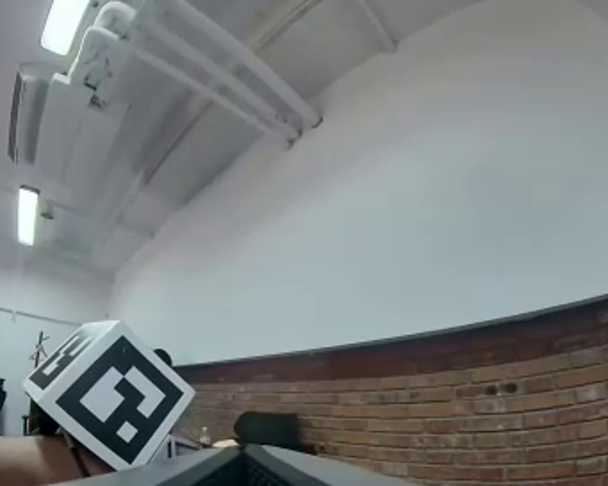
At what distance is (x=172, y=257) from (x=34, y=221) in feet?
5.317

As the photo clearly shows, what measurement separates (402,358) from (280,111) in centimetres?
166.9

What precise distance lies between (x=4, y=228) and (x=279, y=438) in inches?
181.42

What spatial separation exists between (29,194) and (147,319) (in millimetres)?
1746

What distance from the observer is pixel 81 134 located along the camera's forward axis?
4.693 ft

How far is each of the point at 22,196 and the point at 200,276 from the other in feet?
6.507

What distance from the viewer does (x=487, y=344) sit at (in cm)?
88.8

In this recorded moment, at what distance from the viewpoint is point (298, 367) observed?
132.1cm

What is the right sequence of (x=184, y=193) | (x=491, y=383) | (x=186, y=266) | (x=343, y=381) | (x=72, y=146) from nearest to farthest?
(x=491, y=383) → (x=343, y=381) → (x=72, y=146) → (x=186, y=266) → (x=184, y=193)

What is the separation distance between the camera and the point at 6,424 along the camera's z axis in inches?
61.46

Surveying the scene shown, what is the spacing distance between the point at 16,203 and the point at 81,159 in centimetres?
199.5

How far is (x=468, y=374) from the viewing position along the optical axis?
87.8cm

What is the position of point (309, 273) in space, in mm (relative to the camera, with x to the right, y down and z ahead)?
(29, 150, 1373)

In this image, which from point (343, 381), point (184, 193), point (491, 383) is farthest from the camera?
point (184, 193)

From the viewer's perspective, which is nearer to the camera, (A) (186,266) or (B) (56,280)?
(A) (186,266)

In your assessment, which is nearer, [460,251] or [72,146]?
[460,251]

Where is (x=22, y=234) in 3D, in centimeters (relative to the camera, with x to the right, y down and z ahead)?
(-313.6, -33.1, 211.8)

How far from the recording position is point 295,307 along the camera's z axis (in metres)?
1.340

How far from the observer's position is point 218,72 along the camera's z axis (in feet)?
4.602

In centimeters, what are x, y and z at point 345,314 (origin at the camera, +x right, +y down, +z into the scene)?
(18.6, 30.4, 116.3)

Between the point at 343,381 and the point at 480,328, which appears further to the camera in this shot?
the point at 343,381

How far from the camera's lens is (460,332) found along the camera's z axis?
0.963 meters

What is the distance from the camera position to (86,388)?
9.0 centimetres
